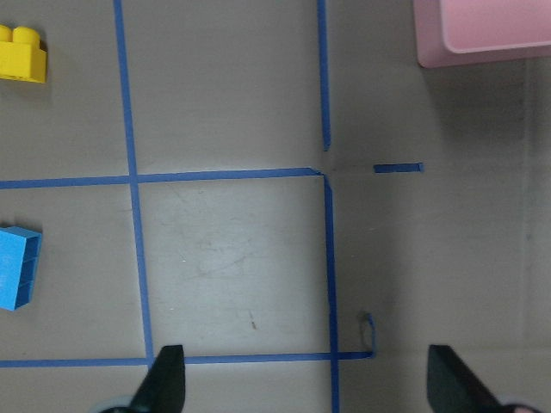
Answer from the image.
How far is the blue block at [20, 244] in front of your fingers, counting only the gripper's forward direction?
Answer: Approximately 30.6 cm.
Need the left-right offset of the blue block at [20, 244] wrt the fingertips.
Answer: Should be 31.5 cm left.
